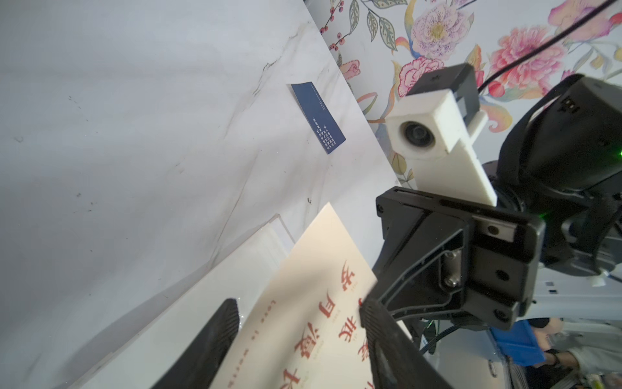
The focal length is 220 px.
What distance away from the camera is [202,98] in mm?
281

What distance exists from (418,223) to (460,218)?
0.023m

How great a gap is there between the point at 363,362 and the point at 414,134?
12.1cm

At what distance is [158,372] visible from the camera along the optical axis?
0.540ft

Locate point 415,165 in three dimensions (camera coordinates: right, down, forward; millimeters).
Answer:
(72, -15, 147)

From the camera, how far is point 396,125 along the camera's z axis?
0.124m

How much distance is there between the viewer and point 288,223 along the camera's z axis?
1.004ft

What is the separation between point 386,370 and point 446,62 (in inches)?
26.19

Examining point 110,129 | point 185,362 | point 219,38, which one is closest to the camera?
point 185,362

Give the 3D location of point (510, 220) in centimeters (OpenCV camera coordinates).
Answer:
(11.6, 1.7, 12.5)

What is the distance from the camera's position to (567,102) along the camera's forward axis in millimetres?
143

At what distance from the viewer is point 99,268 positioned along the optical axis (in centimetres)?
16.7

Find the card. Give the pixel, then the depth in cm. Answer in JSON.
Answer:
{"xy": [303, 319], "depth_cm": 9.5}

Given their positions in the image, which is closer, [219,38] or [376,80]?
[219,38]

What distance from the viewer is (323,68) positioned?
54.8 cm

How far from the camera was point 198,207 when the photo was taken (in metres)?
0.231

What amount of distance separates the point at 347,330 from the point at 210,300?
5.90 inches

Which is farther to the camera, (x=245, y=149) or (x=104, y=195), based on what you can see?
(x=245, y=149)
